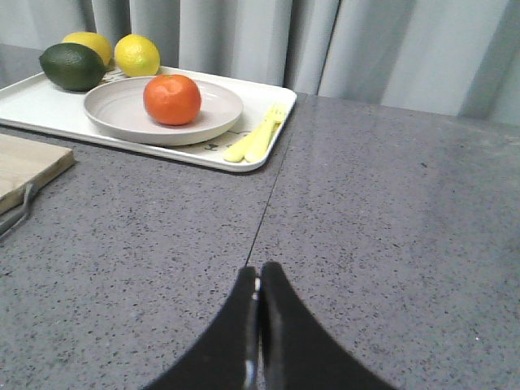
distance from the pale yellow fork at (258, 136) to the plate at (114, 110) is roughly 0.204 m
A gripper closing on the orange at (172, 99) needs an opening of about 0.068 m.
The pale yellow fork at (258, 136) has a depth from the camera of 0.481 m.
